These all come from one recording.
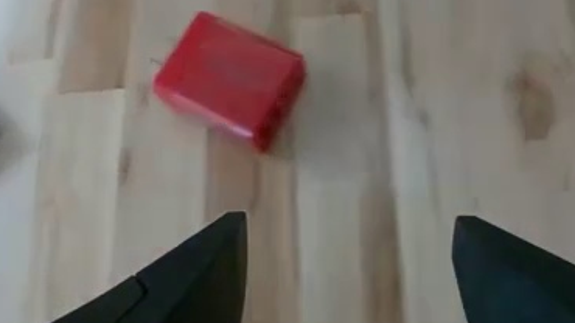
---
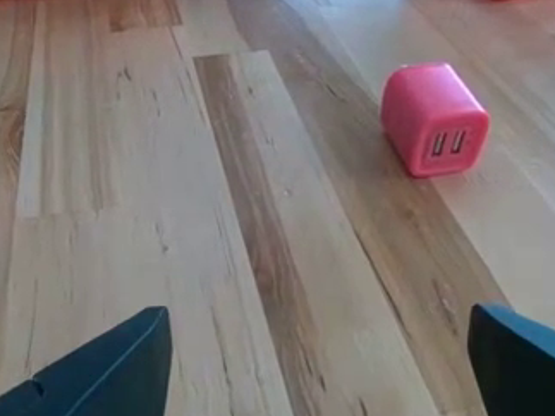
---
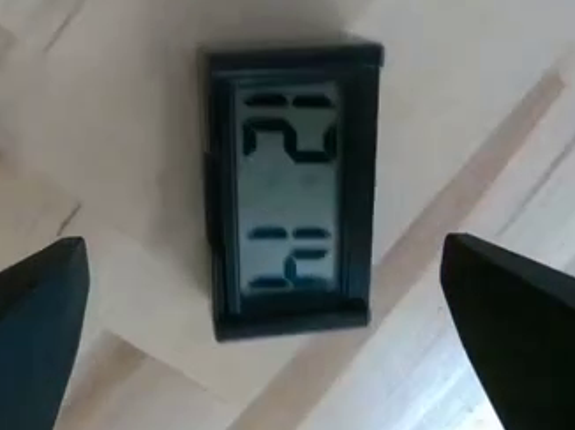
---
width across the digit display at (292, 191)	3.4 cm.
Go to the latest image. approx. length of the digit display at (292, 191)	6.0 cm.
